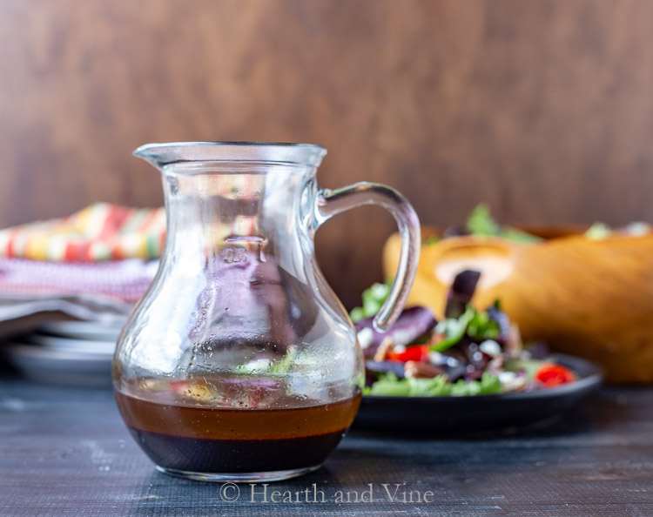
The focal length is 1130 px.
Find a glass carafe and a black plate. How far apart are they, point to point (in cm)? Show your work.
Glass carafe: at (246, 317), depth ≈ 47.3 cm
Black plate: at (480, 406), depth ≈ 55.5 cm
Difference across the image ≈ 11.9 cm
Depth difference = 55.5 − 47.3 = 8.2 cm
Distance = √(difference across the image² + depth difference²) = √(11.9² + 8.2²) = 14.5 cm
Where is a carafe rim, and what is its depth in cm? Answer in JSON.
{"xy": [231, 153], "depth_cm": 47.3}
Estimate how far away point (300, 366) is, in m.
0.470
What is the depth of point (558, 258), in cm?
75.4
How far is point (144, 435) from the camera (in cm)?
48.2
